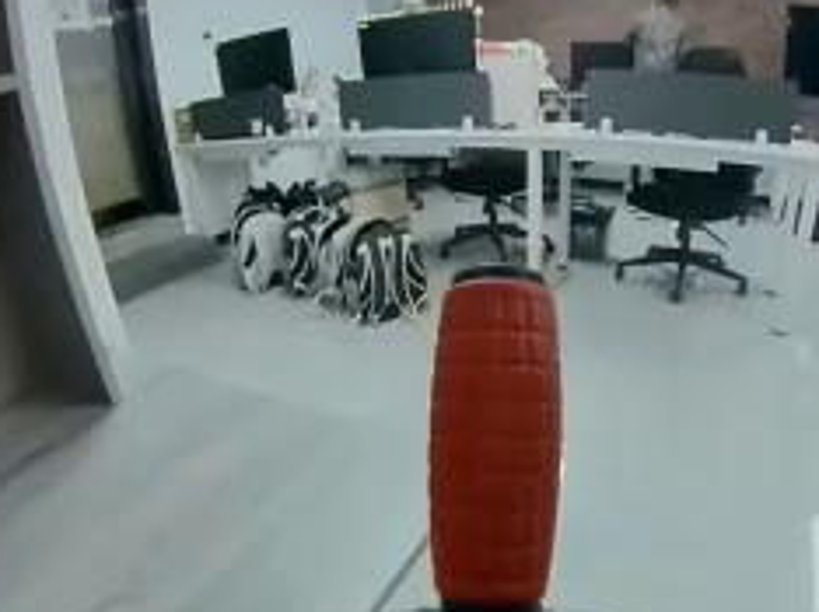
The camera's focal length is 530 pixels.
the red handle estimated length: 65 millimeters
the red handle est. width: 24 millimeters
